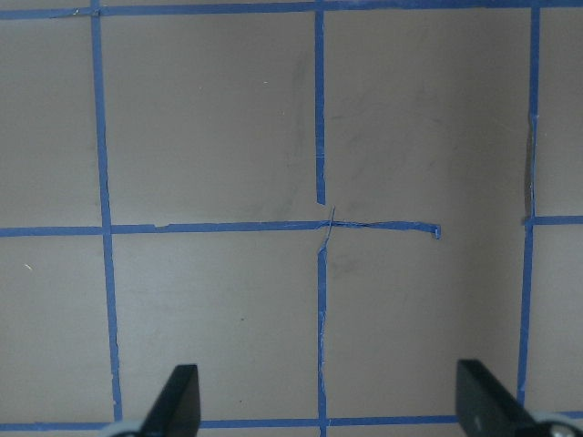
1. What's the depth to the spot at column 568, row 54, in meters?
It's about 0.462 meters away.
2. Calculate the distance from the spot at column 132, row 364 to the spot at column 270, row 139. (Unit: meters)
Somewhere around 0.308 meters.
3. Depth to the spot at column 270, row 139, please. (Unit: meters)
0.470 meters, roughly.
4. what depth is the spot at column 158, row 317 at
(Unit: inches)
Looks like 19.3 inches.
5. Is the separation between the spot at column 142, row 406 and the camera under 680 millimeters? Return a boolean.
True
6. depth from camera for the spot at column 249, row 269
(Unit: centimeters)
Its depth is about 48.6 centimeters.
